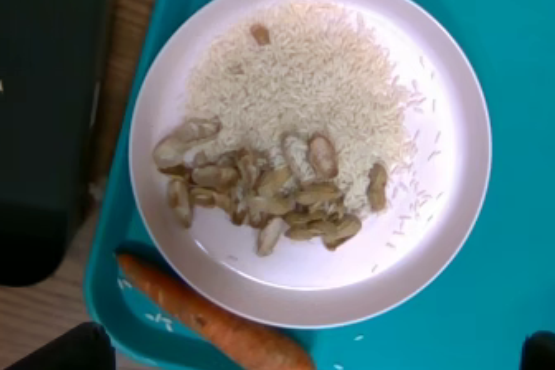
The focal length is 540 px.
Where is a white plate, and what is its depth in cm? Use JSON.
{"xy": [308, 286], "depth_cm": 30.8}
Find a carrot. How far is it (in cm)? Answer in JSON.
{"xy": [256, 346], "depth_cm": 29.2}
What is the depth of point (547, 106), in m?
0.301
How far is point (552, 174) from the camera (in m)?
0.309
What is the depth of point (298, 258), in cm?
30.4
